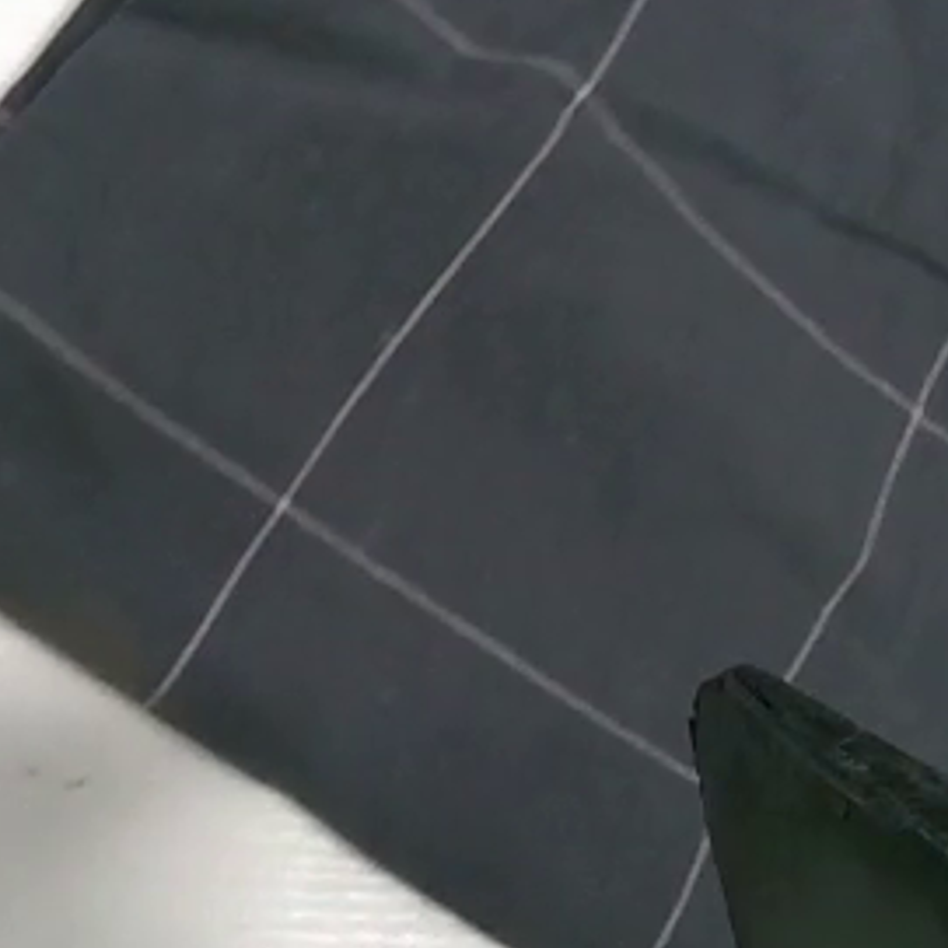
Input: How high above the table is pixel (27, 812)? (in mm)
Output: 0
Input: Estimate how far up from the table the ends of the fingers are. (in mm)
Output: 87
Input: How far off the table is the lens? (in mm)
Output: 231
